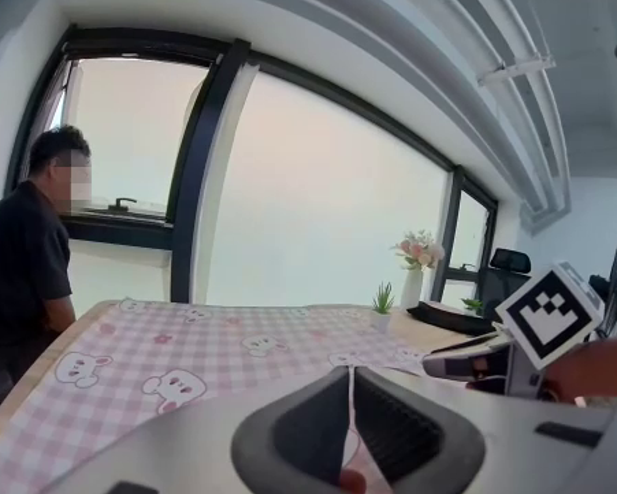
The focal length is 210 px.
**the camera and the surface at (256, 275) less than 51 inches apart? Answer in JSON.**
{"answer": true}

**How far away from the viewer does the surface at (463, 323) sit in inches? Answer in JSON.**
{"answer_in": 23.3}

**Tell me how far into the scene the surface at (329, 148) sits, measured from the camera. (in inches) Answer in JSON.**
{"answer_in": 41.8}

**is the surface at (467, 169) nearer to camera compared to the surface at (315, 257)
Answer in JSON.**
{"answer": false}

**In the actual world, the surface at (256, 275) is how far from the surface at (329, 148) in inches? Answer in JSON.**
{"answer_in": 29.7}

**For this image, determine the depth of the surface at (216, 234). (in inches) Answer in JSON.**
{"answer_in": 36.6}

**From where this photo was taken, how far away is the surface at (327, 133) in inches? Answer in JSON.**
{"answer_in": 41.3}

